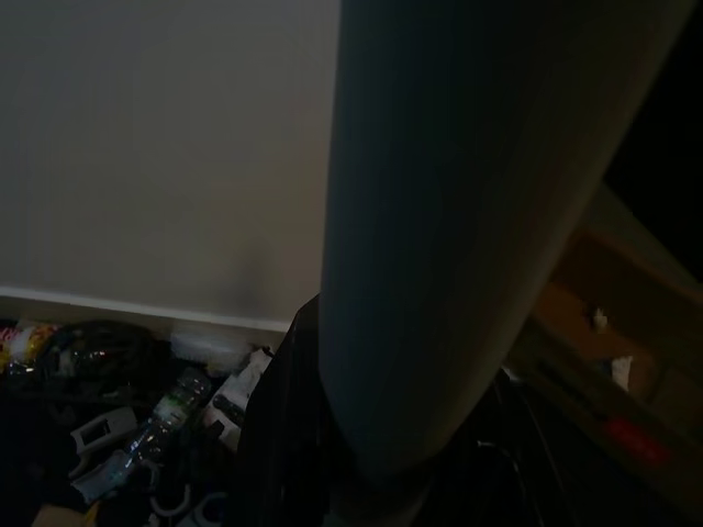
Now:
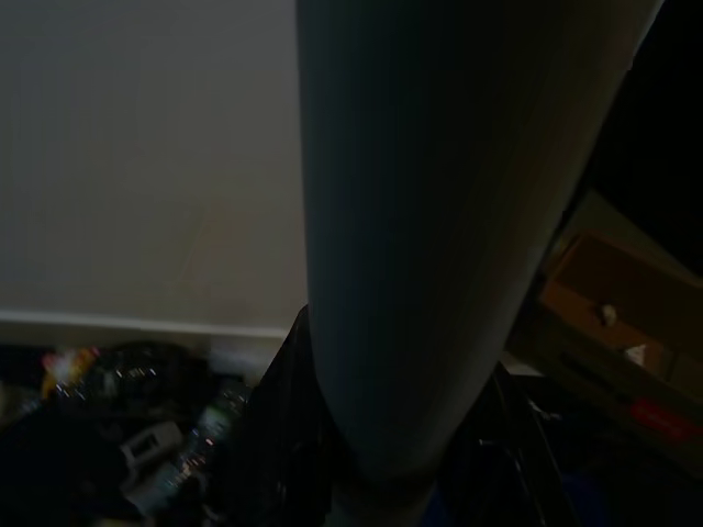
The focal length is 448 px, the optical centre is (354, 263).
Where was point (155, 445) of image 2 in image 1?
[107, 431]
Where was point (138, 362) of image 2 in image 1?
[98, 343]
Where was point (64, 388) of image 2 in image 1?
[15, 365]
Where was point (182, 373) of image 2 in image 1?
[143, 357]
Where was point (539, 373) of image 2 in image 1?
[518, 379]
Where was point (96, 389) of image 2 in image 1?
[50, 368]
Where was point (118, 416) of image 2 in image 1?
[71, 399]
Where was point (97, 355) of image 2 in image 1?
[55, 332]
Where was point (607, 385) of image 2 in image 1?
[586, 400]
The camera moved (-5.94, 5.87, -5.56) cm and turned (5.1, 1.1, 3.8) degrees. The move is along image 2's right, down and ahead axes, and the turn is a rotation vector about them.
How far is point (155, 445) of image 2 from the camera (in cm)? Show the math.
In image 1: (107, 431)
Lens distortion: small
Without the rotation = (107, 431) rotated by (-5.1, -1.1, -3.8) degrees = (99, 498)
Disparity in x = 99 - 155 = -56 px
Pixels from centre = 99 - 354 = -255 px
Depth = (focal length · move right - pixels from centre · move ahead) / disparity = (448 · (-5.94) - (-255) · (-5.56)) / (-56) = (-2661.12 - 1417.8) / (-56) = -4078.92 / (-56) = 72.8 cm
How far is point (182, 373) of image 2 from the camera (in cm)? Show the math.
In image 1: (143, 357)
Lens distortion: small
Without the rotation = (143, 357) rotated by (-5.1, -1.1, -3.8) degrees = (135, 415)
Disparity in x = 135 - 182 = -47 px
Pixels from centre = 135 - 354 = -219 px
Depth = (focal length · move right - pixels from centre · move ahead) / disparity = (448 · (-5.94) - (-219) · (-5.56)) / (-47) = (-2661.12 - 1217.64) / (-47) = -3878.76 / (-47) = 82.5 cm
